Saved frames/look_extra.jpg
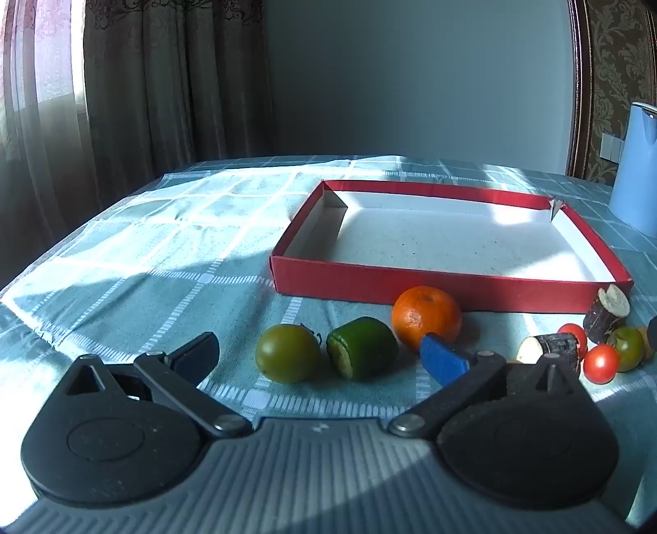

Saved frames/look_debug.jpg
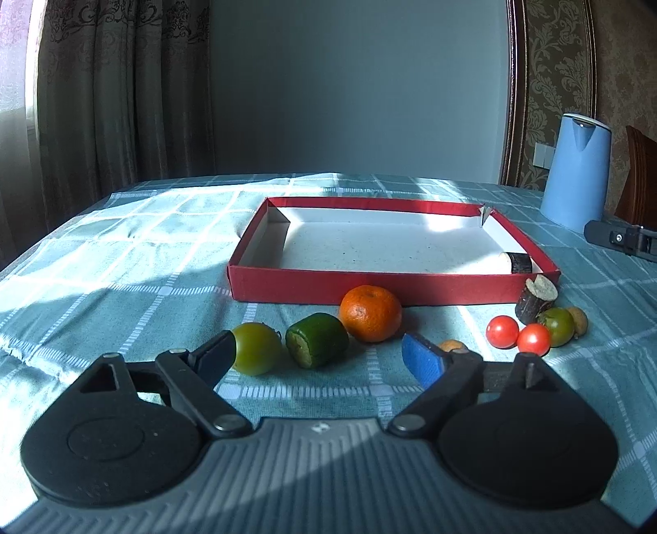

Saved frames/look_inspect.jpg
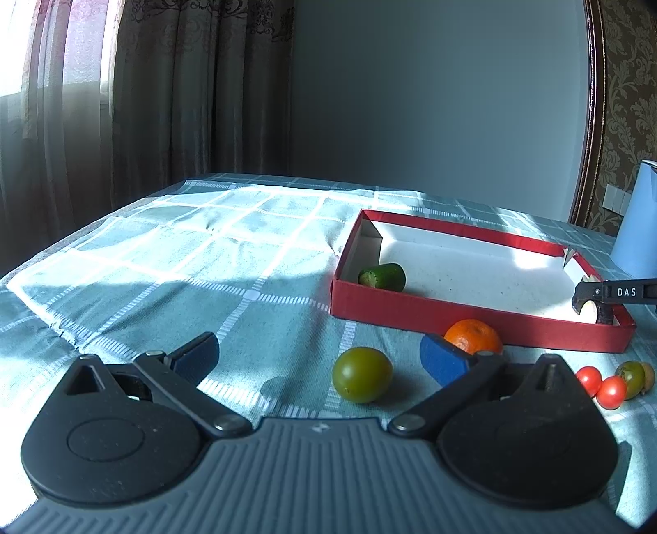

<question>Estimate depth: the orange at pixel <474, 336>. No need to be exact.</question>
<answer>7 inches.</answer>
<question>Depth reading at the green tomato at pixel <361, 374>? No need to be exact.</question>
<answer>6 inches.</answer>
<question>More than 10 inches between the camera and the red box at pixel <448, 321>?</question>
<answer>Nope.</answer>
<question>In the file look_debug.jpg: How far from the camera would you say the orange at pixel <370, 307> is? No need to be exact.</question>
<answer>8 inches.</answer>
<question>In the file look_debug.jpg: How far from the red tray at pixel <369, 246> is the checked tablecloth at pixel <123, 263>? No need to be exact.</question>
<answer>11 inches.</answer>
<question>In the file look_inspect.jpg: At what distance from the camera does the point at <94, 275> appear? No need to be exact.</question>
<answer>10 inches.</answer>
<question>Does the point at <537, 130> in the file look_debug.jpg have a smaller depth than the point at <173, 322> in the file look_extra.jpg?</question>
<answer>Nope.</answer>
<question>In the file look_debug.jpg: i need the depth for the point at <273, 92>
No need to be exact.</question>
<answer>44 inches.</answer>
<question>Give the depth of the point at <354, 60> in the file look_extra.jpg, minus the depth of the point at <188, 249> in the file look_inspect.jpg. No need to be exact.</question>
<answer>27 inches.</answer>
